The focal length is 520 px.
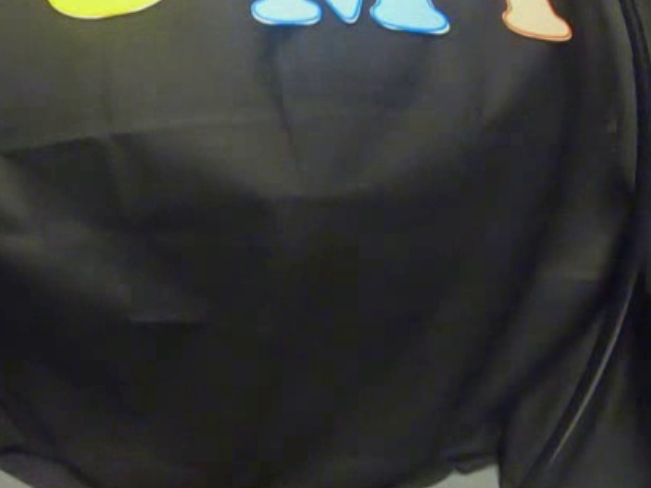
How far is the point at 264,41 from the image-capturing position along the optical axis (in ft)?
2.460

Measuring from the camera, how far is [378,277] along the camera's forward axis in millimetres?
883

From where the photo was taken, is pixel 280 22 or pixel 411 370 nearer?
pixel 280 22

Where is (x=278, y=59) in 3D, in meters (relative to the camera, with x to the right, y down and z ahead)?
(-0.046, -0.323, 0.755)

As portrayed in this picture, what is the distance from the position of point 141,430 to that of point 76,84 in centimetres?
77.2

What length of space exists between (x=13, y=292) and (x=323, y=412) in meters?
0.662

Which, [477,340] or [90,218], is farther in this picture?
[477,340]

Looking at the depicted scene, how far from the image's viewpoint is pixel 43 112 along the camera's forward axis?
0.735 metres

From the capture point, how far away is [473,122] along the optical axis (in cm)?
82.6

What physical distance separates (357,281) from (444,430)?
0.540 metres

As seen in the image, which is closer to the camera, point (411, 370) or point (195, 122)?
point (195, 122)

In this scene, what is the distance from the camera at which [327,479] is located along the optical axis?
1.078 meters

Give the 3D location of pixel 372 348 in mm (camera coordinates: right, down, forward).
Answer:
(95, 212, 943)

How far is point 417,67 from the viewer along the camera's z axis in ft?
2.594

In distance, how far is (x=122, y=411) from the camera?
901 millimetres

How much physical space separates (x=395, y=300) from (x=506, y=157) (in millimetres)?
355

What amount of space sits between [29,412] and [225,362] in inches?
18.37

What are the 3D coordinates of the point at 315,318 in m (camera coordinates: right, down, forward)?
(-0.016, 0.144, 0.889)

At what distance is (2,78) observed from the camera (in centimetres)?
71.8

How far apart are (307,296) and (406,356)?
0.261 metres

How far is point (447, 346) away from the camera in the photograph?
3.199 ft
